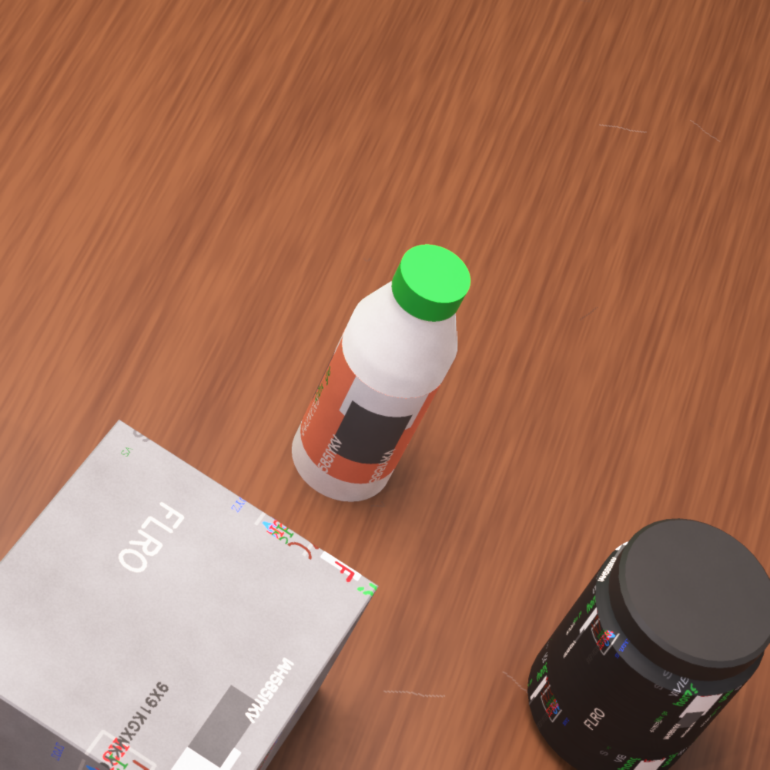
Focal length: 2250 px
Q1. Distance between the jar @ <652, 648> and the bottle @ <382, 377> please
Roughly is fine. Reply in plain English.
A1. 160 mm

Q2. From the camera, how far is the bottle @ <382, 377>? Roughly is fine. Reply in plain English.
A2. 938 mm or so.

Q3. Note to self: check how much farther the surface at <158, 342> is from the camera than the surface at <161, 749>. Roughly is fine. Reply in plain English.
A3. About 217 mm.

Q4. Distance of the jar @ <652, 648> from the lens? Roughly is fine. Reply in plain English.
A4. Roughly 887 mm.

